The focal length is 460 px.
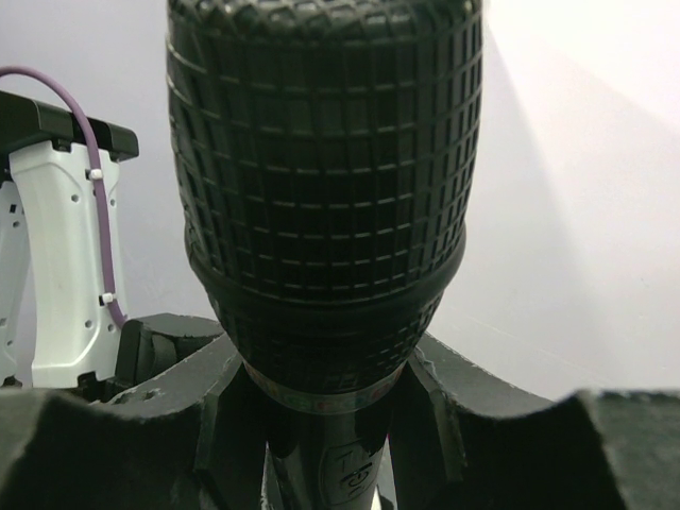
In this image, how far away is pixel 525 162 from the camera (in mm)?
834

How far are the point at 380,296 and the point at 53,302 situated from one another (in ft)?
1.133

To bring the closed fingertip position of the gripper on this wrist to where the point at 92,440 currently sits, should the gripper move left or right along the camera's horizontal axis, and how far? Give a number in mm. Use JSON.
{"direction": "left", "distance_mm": 18}

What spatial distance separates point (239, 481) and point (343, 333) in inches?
1.74

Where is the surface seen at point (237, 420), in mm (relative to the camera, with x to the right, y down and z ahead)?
(-19, 31, 87)

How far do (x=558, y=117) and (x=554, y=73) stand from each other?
0.074 meters

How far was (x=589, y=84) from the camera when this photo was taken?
742mm

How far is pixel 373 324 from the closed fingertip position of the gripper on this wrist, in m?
0.082

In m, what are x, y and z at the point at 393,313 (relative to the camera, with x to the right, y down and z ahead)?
(0.008, 0.009, 0.068)

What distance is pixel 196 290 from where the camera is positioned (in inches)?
32.60

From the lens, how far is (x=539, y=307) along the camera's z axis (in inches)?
31.27

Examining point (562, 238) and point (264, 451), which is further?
point (562, 238)

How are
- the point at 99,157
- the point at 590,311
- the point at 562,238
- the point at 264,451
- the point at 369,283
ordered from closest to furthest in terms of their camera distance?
the point at 369,283
the point at 264,451
the point at 99,157
the point at 590,311
the point at 562,238

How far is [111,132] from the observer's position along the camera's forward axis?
0.371 m

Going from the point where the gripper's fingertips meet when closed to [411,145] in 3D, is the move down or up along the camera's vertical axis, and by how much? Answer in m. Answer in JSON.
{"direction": "up", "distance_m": 0.030}

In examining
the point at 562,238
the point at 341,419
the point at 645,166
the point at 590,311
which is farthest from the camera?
the point at 562,238

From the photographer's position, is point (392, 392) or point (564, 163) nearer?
point (392, 392)

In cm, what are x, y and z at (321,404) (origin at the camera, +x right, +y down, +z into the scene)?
(-0.3, 2.8, 8.5)

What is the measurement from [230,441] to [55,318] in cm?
31.5

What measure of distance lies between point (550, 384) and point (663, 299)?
215 mm

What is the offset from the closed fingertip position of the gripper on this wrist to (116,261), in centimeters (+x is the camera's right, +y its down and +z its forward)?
(-17.5, -1.2, 21.4)

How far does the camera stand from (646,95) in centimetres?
67.6

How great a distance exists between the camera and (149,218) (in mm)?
761

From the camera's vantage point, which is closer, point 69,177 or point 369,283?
point 369,283

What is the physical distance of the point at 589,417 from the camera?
0.037m

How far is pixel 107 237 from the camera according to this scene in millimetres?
354

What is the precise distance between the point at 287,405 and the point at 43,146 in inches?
12.99
